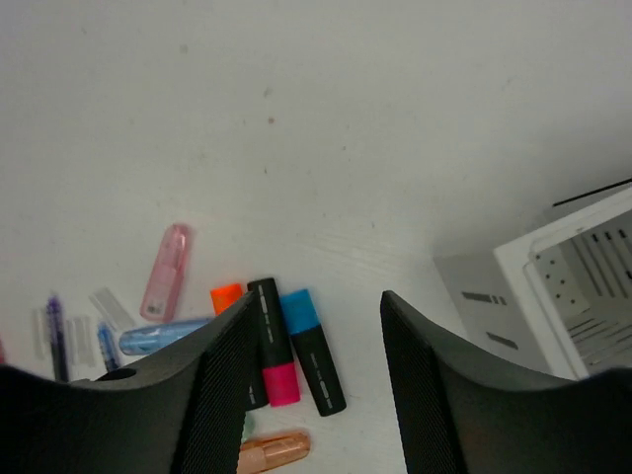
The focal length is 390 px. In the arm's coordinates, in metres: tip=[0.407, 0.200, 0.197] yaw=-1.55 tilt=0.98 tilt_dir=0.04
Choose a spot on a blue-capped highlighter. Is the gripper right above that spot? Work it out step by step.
Blue-capped highlighter: at (141, 341)
Spot straight below the gripper: (327, 286)
Error right in the image ≈ -0.156 m
Error up in the image ≈ -0.046 m
Image right, in the arm's axes = (cos(yaw), sin(yaw)) = (cos(-1.55), sin(-1.55)) = (0.021, -1.000)
Image up, in the arm's axes = (-sin(yaw), cos(yaw)) = (1.000, 0.021)
Move = error right * image right + error up * image up = -0.156 * (0.021, -1.000) + (-0.046) * (1.000, 0.021) = (-0.049, 0.155) m
Target = tip + move = (0.407, 0.200) + (-0.049, 0.155) = (0.358, 0.355) m
Distance to move = sqrt((-0.049)^2 + 0.155^2) = 0.163 m
Lined up (within 0.02 m)? 0.163 >= 0.02, so no
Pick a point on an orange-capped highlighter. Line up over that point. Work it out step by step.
Orange-capped highlighter: at (264, 454)
Spot straight below the gripper: (327, 286)
Error right in the image ≈ -0.051 m
Error up in the image ≈ -0.136 m
Image right, in the arm's axes = (cos(yaw), sin(yaw)) = (cos(-1.55), sin(-1.55)) = (0.021, -1.000)
Image up, in the arm's axes = (-sin(yaw), cos(yaw)) = (1.000, 0.021)
Move = error right * image right + error up * image up = -0.051 * (0.021, -1.000) + (-0.136) * (1.000, 0.021) = (-0.137, 0.048) m
Target = tip + move = (0.407, 0.200) + (-0.137, 0.048) = (0.270, 0.248) m
Distance to move = sqrt((-0.137)^2 + 0.048^2) = 0.145 m
Lined up before moving (within 0.02 m)? 0.145 >= 0.02, so no
